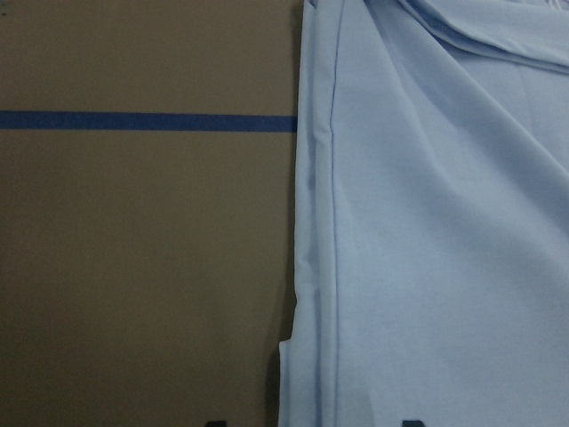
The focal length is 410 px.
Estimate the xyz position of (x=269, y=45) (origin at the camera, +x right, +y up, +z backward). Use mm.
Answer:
(-9, 99, -241)

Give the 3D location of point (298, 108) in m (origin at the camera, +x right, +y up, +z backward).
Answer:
(0.007, 0.059, -0.228)

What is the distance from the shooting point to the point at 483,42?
264 mm

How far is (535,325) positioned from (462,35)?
0.177 meters

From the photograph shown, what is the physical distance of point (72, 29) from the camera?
0.730ft

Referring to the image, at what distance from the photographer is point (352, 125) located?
0.226 meters

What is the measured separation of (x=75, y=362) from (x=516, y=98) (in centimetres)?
28.2

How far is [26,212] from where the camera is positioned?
187mm

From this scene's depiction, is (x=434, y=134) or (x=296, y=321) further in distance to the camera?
(x=434, y=134)

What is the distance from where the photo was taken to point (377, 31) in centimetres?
25.2

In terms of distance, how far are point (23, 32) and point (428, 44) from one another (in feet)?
0.751

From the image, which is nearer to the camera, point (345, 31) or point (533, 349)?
point (533, 349)

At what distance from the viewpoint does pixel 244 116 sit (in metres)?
0.221

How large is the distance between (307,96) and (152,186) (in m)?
0.097

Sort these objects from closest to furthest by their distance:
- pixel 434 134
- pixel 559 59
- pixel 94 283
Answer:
pixel 94 283
pixel 434 134
pixel 559 59

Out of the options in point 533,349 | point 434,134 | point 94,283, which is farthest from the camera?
point 434,134

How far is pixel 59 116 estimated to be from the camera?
0.672ft

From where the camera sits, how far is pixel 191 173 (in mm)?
206

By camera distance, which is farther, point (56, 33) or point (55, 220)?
point (56, 33)

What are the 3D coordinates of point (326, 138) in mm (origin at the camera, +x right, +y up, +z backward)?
(22, 41, -220)

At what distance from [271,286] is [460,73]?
0.174 metres

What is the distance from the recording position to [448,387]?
0.190m
